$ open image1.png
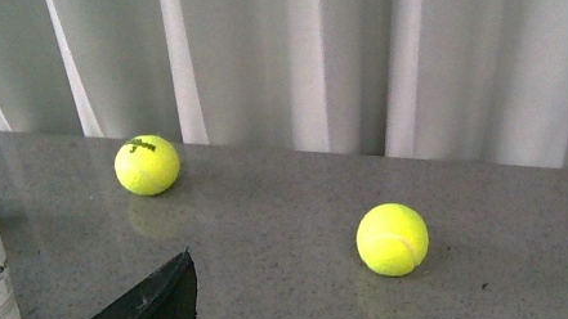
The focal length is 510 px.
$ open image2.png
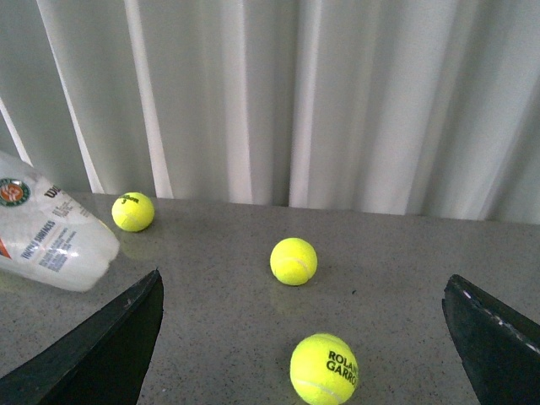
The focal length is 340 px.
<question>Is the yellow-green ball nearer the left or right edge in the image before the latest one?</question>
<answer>Left.</answer>
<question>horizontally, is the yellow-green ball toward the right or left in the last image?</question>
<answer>Left.</answer>
